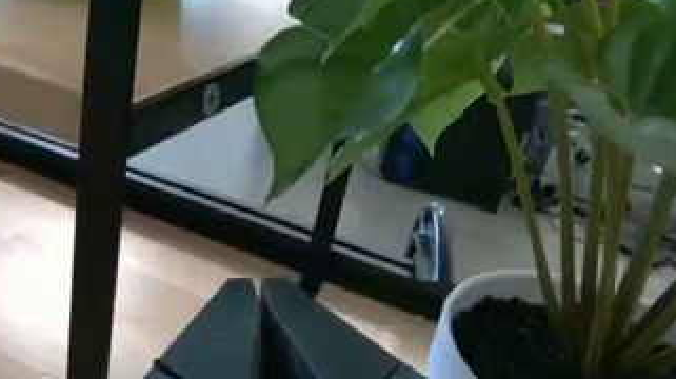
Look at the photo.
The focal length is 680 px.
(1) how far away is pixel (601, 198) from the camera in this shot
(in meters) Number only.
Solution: 0.199
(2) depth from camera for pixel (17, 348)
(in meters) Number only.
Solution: 0.260
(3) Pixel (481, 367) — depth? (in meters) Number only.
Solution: 0.203
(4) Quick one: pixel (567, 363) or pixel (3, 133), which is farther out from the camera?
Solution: pixel (3, 133)
